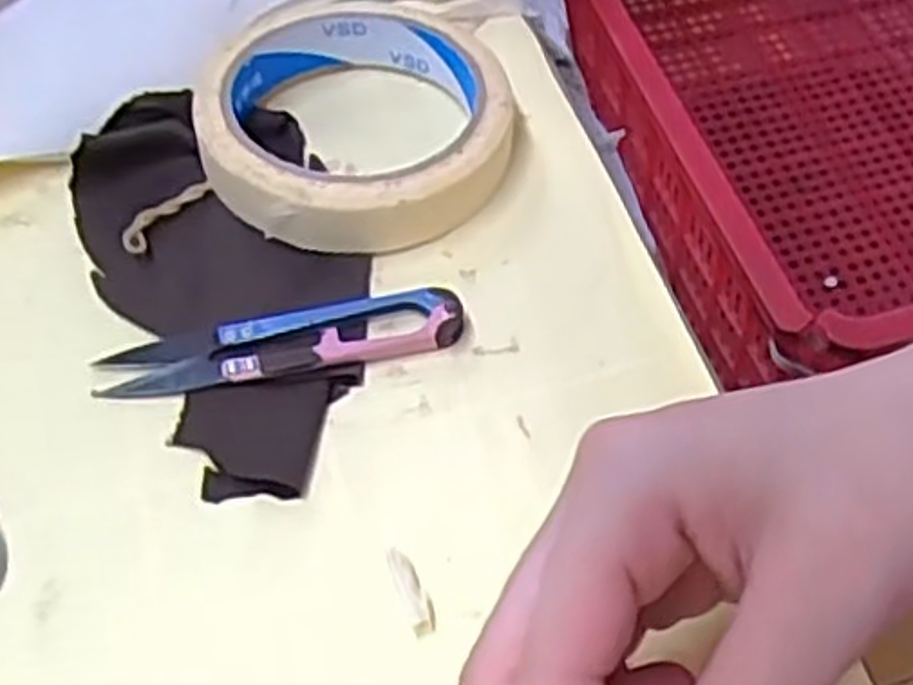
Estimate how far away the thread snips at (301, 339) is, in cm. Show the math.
Edges: (96, 387), (466, 316)
True span ≈ 10.7 cm
Apparent span = √((466 − 96)² + (387 − 316)²) = 377 px
Focal length ≈ 1130 px
Depth = focal length × true span / apparent span = 1130 × 10.7 / 377 = 32.1 cm
